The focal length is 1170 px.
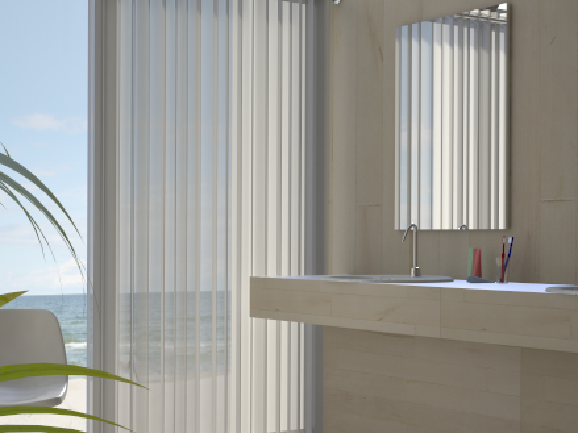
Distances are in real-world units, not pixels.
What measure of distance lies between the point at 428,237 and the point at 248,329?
35.1 inches

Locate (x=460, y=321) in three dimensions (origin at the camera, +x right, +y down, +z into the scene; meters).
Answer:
(0.58, 0.36, 3.95)

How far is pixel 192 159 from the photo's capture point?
4969 millimetres

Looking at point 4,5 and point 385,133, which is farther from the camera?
point 4,5

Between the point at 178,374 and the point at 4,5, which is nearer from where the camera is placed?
the point at 178,374

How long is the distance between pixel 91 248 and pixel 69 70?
10644 mm

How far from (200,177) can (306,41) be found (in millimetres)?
833

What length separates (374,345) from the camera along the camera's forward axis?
4.95 meters

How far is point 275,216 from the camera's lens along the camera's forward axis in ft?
17.0

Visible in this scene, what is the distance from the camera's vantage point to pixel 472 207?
183 inches

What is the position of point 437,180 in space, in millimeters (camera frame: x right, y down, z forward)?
(611, -146, 4807)

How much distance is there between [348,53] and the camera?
5.34 metres

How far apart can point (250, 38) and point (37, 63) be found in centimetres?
1025

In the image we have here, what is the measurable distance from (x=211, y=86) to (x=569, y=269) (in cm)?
172

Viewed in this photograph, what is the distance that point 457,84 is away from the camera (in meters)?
4.72

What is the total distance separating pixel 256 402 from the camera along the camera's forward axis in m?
5.16

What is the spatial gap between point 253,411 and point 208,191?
1007mm

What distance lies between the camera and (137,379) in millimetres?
4826

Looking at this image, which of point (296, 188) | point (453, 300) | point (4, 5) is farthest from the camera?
point (4, 5)

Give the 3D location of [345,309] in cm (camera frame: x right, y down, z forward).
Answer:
(22, 36, 447)

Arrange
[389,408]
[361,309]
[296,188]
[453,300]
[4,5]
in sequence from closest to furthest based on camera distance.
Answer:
[453,300] < [361,309] < [389,408] < [296,188] < [4,5]

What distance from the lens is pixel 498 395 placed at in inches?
171

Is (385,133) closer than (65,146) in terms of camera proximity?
Yes
